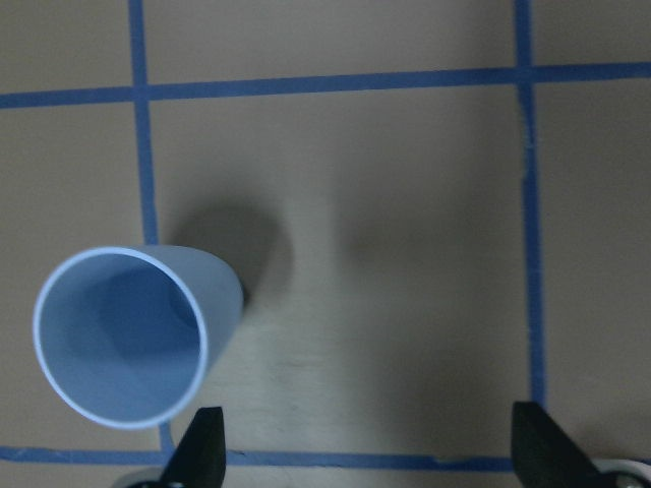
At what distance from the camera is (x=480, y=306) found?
0.910 feet

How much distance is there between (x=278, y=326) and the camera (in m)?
0.291

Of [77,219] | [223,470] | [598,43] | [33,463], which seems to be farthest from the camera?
[33,463]

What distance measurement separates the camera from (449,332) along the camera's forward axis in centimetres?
28.1

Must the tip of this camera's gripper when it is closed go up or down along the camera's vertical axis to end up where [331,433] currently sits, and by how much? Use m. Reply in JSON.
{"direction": "down", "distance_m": 0.060}

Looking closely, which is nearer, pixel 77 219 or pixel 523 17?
pixel 523 17

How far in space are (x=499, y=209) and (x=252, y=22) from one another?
0.183 metres

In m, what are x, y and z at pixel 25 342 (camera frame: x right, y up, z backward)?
(-0.203, -0.066, -0.313)

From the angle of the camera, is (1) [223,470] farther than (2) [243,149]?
No

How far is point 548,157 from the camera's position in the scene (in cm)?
26.6

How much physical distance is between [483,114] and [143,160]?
206 millimetres

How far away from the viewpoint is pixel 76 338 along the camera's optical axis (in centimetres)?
23.4

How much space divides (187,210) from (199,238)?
0.019 m

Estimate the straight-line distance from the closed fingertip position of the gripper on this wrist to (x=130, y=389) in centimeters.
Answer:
13.2

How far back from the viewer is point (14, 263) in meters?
0.309

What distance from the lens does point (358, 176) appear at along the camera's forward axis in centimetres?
27.6

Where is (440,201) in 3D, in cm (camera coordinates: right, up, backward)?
(6.5, 2.4, -27.4)

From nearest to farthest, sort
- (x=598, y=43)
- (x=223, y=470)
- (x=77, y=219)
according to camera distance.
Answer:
(x=223, y=470)
(x=598, y=43)
(x=77, y=219)

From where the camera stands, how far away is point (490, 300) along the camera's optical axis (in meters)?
0.276

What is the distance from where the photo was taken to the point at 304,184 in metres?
0.281

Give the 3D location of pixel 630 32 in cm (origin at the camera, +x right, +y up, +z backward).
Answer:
(16.5, 11.7, -25.8)

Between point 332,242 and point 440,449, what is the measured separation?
14.4 centimetres

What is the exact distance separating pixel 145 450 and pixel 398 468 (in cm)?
16.4

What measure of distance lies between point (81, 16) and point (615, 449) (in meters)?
0.417

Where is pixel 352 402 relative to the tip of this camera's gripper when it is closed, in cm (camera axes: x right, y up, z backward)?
(0.2, -3.9, -12.9)

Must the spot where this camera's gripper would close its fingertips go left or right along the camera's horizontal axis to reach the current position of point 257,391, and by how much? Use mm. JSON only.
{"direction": "left", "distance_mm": 57}
